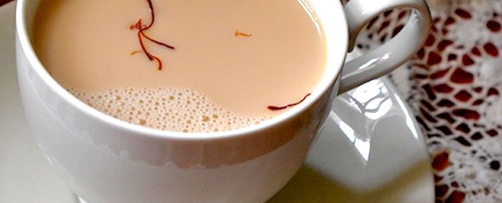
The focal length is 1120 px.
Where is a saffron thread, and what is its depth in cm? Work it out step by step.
Pixel: (287, 105)
Edges: (269, 109), (309, 95)
Apparent size = sqrt((309 - 269)**2 + (109 - 95)**2) = 42 px
Real size ~ 1.1 cm
Depth = focal length * real size / apparent size = 1120 * 1.1 / 42 = 29.3 cm
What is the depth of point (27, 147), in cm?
32.6
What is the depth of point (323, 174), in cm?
33.7
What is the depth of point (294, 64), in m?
0.301
